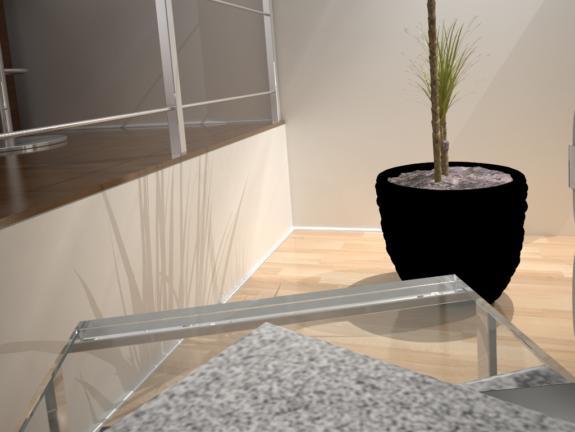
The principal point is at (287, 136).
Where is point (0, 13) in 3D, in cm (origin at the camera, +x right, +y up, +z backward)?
(-130, 56, -222)

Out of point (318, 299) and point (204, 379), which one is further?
point (318, 299)

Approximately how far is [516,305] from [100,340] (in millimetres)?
1137

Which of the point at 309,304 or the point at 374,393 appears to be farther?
the point at 309,304

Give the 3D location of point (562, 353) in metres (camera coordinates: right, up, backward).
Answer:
(0.58, -0.46, -1.05)

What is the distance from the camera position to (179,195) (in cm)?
120

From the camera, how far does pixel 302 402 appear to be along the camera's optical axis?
0.65ft

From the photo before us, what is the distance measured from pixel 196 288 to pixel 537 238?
1.20m

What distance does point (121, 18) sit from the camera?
215 centimetres

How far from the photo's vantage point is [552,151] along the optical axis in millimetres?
1692

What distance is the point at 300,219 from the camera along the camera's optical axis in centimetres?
202

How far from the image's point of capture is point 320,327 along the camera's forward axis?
0.45m

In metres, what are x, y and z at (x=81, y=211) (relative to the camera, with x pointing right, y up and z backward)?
(-0.37, -0.13, -0.88)

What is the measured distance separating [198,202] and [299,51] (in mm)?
855

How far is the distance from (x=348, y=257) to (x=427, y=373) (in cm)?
133

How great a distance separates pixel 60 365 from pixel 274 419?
31 centimetres

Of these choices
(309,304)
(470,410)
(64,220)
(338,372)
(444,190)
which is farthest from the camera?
(444,190)

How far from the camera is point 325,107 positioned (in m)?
1.92

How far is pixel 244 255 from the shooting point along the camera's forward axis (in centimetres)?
156

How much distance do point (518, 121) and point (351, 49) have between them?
2.10ft

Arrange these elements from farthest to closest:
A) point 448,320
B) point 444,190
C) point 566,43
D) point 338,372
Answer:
point 566,43
point 444,190
point 448,320
point 338,372

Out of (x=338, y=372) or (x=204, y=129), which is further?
(x=204, y=129)

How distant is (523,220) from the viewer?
1.19 m
